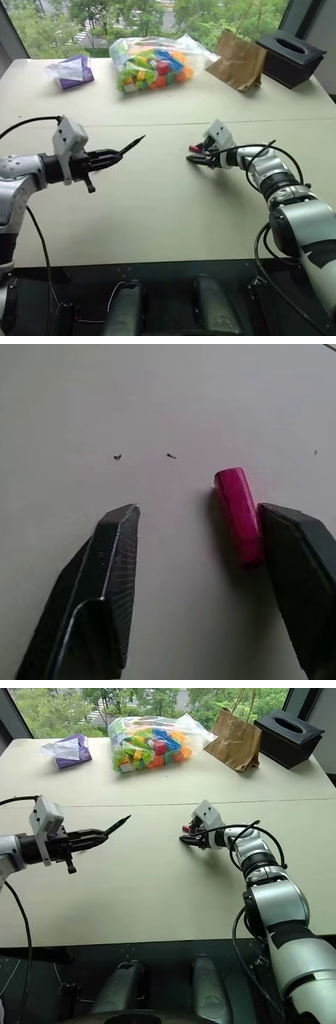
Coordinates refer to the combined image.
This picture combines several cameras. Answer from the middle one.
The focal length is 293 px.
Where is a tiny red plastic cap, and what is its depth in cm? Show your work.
Position in the image: (238, 513)
Opposite edges: (226, 469), (257, 563)
Size in the image = sqrt((257 - 226)^2 + (563 - 469)^2) = 99 px
Real size ≈ 3.5 cm
Depth = focal length * real size / size in the image = 293 * 3.5 / 99 = 10.4 cm
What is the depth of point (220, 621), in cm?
8.6
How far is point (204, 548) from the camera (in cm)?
10.0
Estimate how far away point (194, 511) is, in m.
0.109
